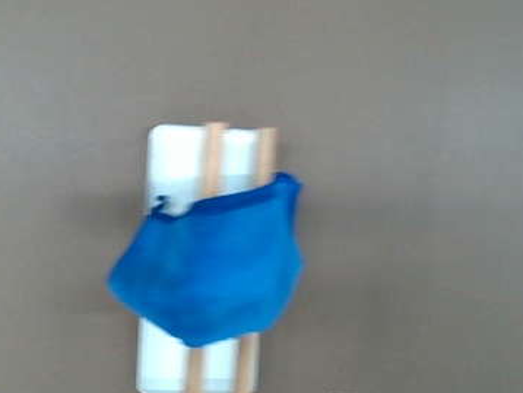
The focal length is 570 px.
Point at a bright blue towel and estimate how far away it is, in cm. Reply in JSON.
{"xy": [212, 271], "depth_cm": 37.9}
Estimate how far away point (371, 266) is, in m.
0.533
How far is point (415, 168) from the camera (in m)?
0.529
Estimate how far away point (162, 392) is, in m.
0.517
